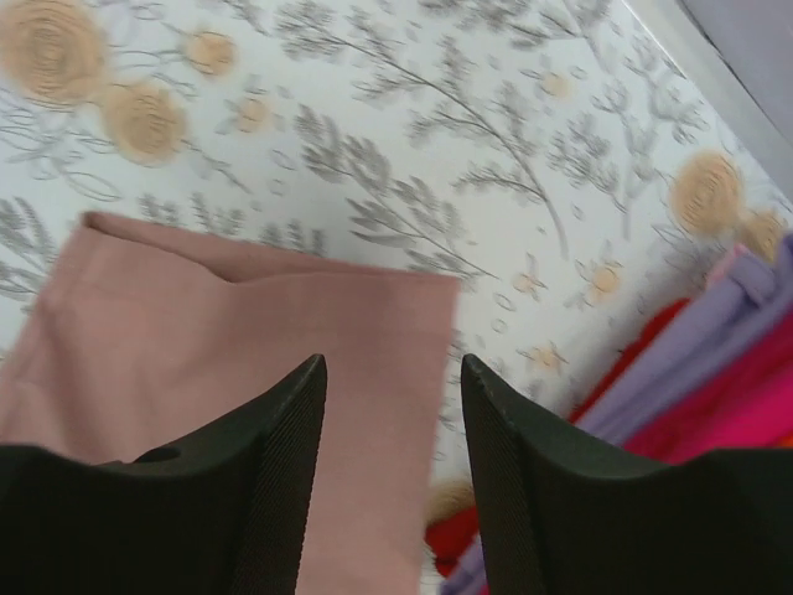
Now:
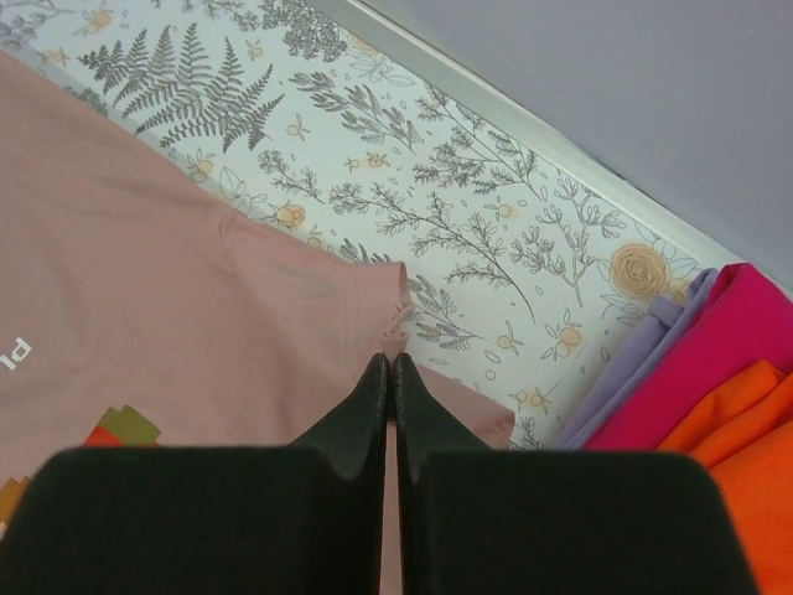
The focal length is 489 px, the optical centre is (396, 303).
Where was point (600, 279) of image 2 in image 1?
[656, 202]
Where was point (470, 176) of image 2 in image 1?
[508, 15]
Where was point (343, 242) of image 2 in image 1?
[300, 111]
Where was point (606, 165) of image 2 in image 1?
[697, 19]
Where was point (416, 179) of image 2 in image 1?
[424, 8]
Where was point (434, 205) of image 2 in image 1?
[447, 60]
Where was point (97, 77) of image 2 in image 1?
out of view
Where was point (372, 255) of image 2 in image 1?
[345, 139]
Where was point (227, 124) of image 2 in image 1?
out of view
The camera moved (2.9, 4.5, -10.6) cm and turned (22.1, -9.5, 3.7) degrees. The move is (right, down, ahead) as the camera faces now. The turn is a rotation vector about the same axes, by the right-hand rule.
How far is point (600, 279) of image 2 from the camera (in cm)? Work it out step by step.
In image 1: (656, 202)
Lens distortion: small
Corrected for the turn = (656, 202) rotated by (-22.1, 9.5, -3.7) degrees = (766, 372)
Shift in x = 766 − 600 = 166 px
Pixels from centre = 766 − 396 = 370 px
Depth = (focal length × move right − pixels from centre × move ahead) ÷ shift = (489 × 2.9 − 370 × (-10.6)) ÷ 166 = (1418.1 − (-3922)) ÷ 166 = 5340.1 ÷ 166 = 32.2 cm
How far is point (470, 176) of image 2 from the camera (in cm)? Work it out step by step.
In image 1: (508, 15)
Lens distortion: small
Corrected for the turn = (508, 15) rotated by (-22.1, 9.5, -3.7) degrees = (565, 216)
Shift in x = 565 − 470 = 95 px
Pixels from centre = 565 − 396 = 169 px
Depth = (focal length × move right − pixels from centre × move ahead) ÷ shift = (489 × 2.9 − 169 × (-10.6)) ÷ 95 = (1418.1 − (-1791.4)) ÷ 95 = 3209.5 ÷ 95 = 33.8 cm
